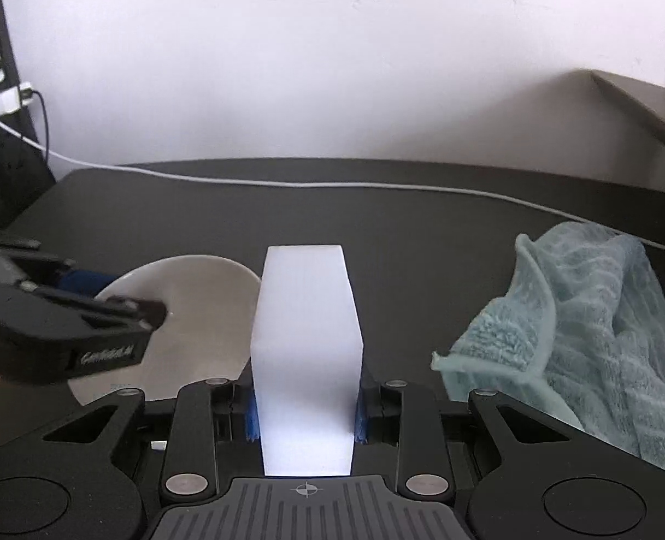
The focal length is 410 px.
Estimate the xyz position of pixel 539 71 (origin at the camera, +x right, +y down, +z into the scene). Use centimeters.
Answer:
(20.5, -19.8, 33.5)

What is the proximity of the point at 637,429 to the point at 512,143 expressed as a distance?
0.326 metres

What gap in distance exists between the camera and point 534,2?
0.958 ft

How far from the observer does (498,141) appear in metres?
0.393

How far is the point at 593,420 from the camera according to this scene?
0.165 metres

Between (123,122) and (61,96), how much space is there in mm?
117

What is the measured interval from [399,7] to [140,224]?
327 mm

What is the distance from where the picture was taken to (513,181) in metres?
0.387

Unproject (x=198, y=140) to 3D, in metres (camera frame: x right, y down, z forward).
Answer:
(-0.159, -0.159, 0.460)

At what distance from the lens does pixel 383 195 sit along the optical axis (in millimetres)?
378

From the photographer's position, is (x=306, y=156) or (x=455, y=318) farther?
(x=306, y=156)

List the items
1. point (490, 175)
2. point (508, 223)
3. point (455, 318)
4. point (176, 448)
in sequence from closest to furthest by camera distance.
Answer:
1. point (176, 448)
2. point (455, 318)
3. point (508, 223)
4. point (490, 175)

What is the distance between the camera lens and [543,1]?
0.288 metres

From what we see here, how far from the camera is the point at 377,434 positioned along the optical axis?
9.9 cm

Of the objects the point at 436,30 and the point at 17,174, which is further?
the point at 17,174

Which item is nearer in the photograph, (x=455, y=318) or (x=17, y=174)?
(x=455, y=318)

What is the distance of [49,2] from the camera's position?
0.348 metres

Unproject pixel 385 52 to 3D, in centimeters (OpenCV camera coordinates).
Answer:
(5.4, -21.3, 36.1)

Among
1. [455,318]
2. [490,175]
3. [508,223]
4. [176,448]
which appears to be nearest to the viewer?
[176,448]

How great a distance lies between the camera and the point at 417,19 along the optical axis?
0.332 m

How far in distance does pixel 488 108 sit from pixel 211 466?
1.347 ft

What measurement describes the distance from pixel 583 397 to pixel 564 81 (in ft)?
1.041

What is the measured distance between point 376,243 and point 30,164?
1.787 feet
